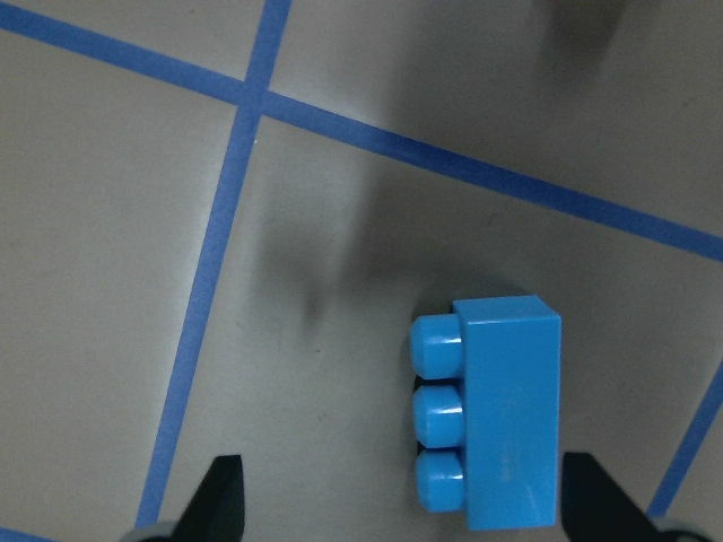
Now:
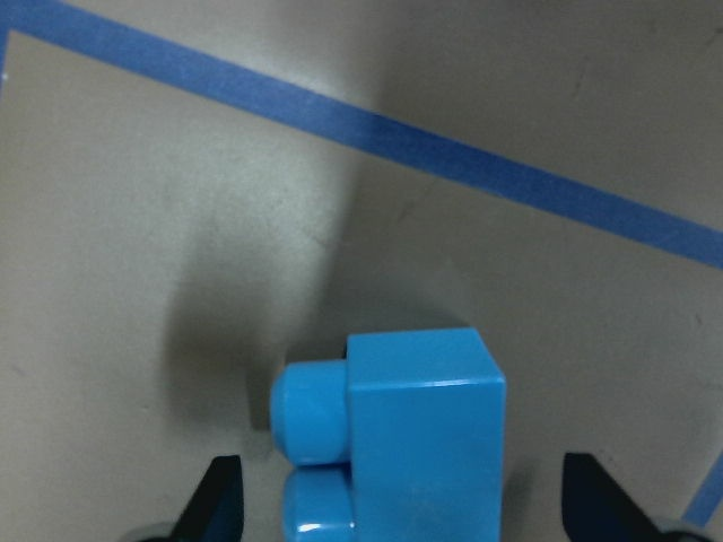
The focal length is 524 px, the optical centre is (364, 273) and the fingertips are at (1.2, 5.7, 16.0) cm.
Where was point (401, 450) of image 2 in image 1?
[496, 364]
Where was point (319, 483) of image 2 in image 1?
[439, 393]
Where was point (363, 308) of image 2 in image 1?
[462, 283]
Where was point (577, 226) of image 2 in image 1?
[601, 227]
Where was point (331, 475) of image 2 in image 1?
[447, 388]
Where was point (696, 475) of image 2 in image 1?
[692, 403]
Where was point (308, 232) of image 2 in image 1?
[427, 233]
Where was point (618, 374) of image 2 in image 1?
[633, 327]
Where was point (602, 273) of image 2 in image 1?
[619, 257]
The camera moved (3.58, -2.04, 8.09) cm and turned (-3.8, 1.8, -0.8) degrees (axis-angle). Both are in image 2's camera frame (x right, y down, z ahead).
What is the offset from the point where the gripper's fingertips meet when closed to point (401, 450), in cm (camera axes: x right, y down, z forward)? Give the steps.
In image 1: (496, 364)
Lens distortion: small
Corrected for the turn = (496, 364) rotated by (3.8, -1.8, 0.8) degrees = (476, 330)
Disparity in y = 330 - 450 = -120 px
Pixels from centre = 330 - 273 = 57 px
Depth = (focal length × move down - pixels from centre × move ahead) / disparity = (524 × (-2.04) - 57 × 8.09) / (-120) = (-1068.96 - 461.13) / (-120) = -1530.09 / (-120) = 12.8 cm
Right of the camera = (x - centre x) × depth / focal length = (401 - 364) × 12.8 / 524 = 0.9 cm
Down from the camera = (y - centre y) × depth / focal length = (450 - 273) × 12.8 / 524 = 4.3 cm
From the fingertips = (right, down, depth) - fingertips = (0.9, 4.3, 12.8) - (1.2, 5.7, 16.0) = (-0.3, -1.4, -3.2) cm
Between the fingers? maybe
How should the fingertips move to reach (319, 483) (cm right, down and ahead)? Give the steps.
In image 1: (439, 393)
Lens distortion: small
Corrected for the turn = (439, 393) rotated by (3.8, -1.8, 0.8) degrees = (420, 357)
Disparity in y = 357 - 483 = -126 px
Pixels from centre = 357 - 273 = 84 px
Depth = (focal length × move down - pixels from centre × move ahead) / disparity = (524 × (-2.04) - 84 × 8.09) / (-126) = (-1068.96 - 679.56) / (-126) = -1748.52 / (-126) = 13.9 cm
Right of the camera = (x - centre x) × depth / focal length = (319 - 364) × 13.9 / 524 = -1.2 cm
Down from the camera = (y - centre y) × depth / focal length = (483 - 273) × 13.9 / 524 = 5.6 cm
From the fingertips = (right, down, depth) - fingertips = (-1.2, 5.6, 13.9) - (1.2, 5.7, 16.0) = (-2.4, -0.1, -2.1) cm
Between the fingers? maybe
